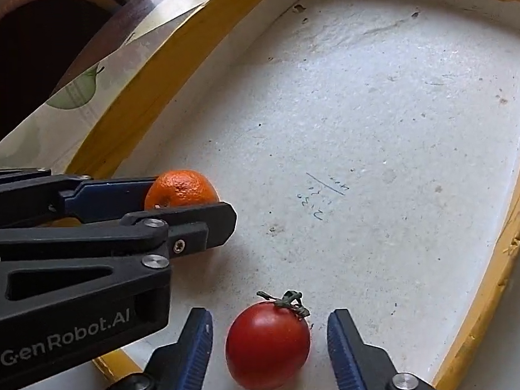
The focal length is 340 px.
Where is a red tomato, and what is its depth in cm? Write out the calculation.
Position in the image: (269, 339)
Endpoints: (226, 342), (309, 340)
Size in the image = √((309 - 226)² + (342 - 340)²) = 83 px
Actual size ≈ 2.9 cm
Distance from the camera = focal length · actual size / size in the image = 340 · 2.9 / 83 = 11.9 cm
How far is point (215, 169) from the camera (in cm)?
17.9
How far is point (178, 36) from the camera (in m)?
0.17
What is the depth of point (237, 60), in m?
0.21
